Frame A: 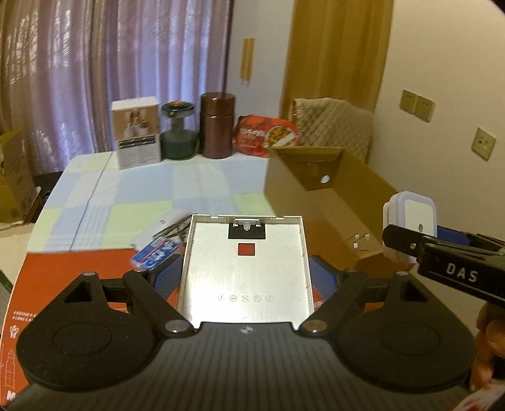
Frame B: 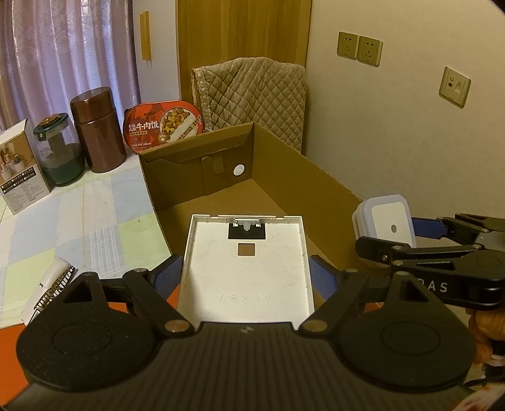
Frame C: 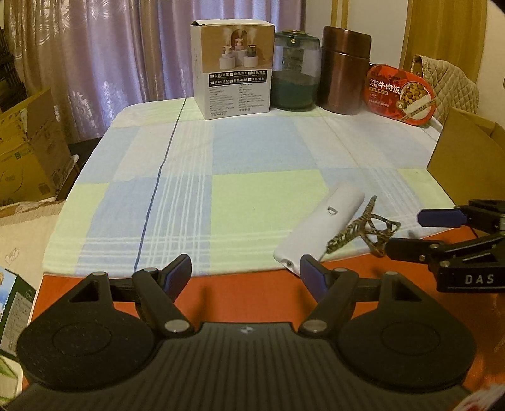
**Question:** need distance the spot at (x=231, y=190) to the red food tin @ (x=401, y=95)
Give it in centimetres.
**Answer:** 49.6 cm

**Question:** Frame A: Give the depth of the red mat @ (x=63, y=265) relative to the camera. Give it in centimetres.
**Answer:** 34.2 cm

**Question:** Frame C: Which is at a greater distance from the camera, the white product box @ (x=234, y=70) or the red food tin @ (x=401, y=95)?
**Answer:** the red food tin

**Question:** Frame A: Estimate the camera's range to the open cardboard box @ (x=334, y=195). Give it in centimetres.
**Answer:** 62.3 cm

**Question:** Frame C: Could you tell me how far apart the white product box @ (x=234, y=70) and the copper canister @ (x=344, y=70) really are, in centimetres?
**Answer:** 23.6 cm

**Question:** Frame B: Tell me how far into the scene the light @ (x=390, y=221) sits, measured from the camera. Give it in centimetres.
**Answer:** 19.0 cm

